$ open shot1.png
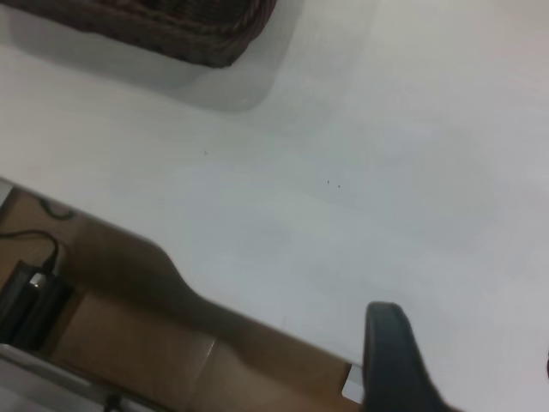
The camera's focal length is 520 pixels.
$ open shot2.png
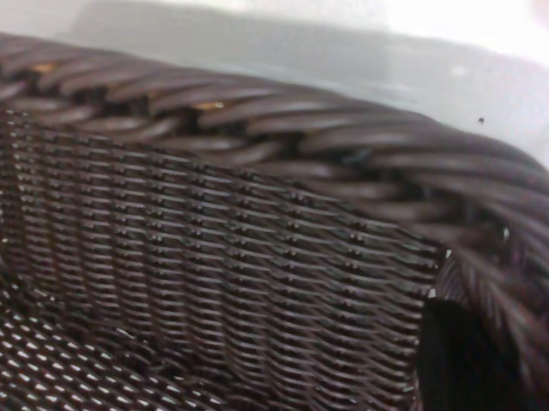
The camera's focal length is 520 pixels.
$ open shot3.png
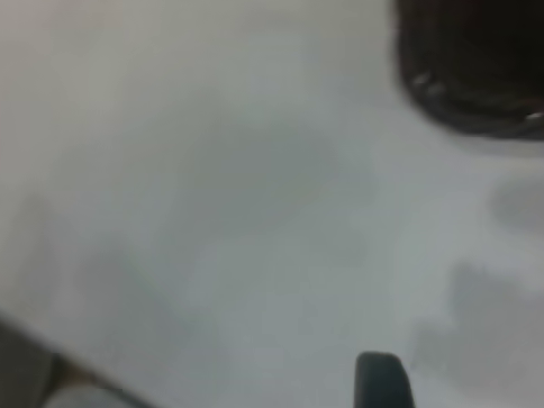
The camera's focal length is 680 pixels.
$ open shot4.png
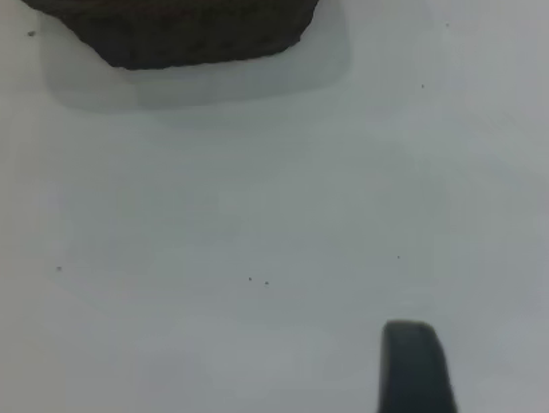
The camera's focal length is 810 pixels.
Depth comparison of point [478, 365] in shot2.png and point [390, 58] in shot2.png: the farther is point [390, 58] in shot2.png.
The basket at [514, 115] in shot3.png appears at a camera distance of 22 cm.
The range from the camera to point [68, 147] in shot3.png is 40 cm.
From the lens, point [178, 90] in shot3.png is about 37 cm away.
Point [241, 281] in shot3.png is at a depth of 36 cm.
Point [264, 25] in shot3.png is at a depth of 36 cm.
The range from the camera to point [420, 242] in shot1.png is 42 cm.
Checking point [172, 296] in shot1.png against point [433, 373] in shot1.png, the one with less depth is point [433, 373] in shot1.png.
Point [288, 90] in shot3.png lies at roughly 36 cm from the camera.
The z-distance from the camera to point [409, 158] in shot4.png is 51 cm.
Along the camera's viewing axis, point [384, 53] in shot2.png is 19 cm out.
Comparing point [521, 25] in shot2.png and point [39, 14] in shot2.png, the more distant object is point [39, 14] in shot2.png.
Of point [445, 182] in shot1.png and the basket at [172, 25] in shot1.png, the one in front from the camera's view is the basket at [172, 25] in shot1.png.
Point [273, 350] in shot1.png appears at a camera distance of 130 cm.
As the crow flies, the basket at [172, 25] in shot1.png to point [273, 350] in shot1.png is 105 cm.
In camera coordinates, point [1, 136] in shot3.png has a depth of 41 cm.
